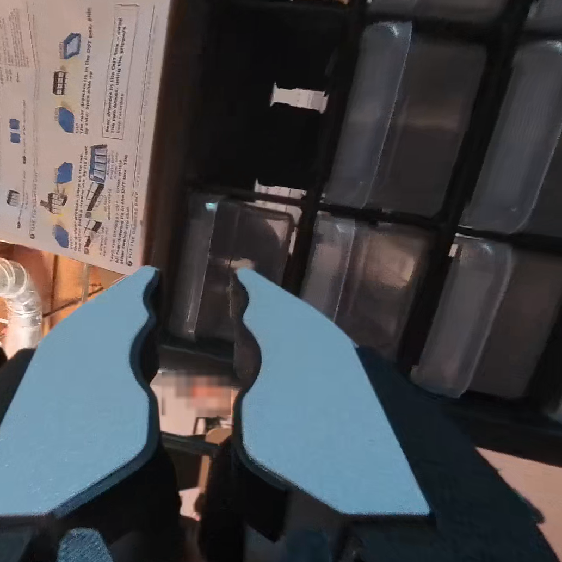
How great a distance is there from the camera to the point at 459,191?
16.2cm

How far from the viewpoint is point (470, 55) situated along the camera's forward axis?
0.157 metres

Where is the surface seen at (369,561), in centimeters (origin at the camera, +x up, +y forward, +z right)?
(-3.7, 5.9, 1.1)

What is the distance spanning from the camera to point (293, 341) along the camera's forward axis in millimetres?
97

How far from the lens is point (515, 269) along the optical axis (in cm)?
16.8

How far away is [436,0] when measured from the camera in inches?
6.02

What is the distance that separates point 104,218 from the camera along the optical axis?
0.470m

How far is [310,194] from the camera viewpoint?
160 mm

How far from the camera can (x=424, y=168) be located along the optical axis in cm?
16.3

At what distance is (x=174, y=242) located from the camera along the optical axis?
0.157 m

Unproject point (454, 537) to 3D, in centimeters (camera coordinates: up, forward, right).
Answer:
(-3.5, 6.4, 2.3)
